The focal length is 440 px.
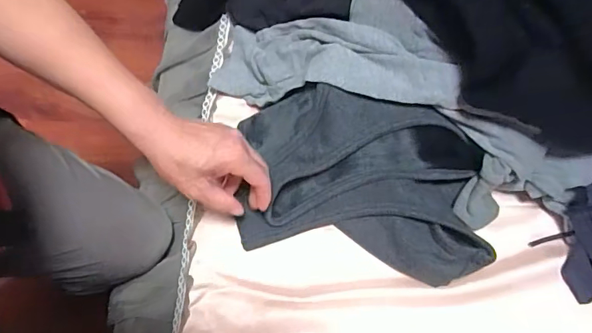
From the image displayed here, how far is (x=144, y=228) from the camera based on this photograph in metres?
0.497

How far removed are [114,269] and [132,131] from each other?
211mm

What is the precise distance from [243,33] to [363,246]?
1.008 ft

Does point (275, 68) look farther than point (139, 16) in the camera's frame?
No

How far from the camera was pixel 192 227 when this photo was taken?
1.702ft

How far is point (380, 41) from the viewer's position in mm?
455

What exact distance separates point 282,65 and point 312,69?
67mm

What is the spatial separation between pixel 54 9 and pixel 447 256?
415mm

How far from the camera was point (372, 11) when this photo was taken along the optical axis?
457 millimetres

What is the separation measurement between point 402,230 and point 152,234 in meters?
0.279

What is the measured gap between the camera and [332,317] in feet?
1.508

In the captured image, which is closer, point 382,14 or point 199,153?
point 199,153

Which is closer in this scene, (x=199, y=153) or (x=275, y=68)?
(x=199, y=153)

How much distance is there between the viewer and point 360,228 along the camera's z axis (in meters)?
0.487

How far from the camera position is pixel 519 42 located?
38.4cm

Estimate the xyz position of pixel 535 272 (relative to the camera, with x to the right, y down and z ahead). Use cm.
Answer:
(26.6, 11.7, 48.9)

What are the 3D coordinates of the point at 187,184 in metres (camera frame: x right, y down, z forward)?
(-0.099, 0.017, 0.403)

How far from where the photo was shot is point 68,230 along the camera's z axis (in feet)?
1.508

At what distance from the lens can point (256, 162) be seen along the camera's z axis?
16.51 inches

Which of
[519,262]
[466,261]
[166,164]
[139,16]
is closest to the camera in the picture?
[166,164]

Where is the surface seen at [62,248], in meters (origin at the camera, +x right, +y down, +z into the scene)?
(-0.244, 0.085, 0.461)

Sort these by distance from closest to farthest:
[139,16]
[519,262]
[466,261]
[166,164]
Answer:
[166,164]
[466,261]
[519,262]
[139,16]

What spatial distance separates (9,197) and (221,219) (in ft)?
0.703
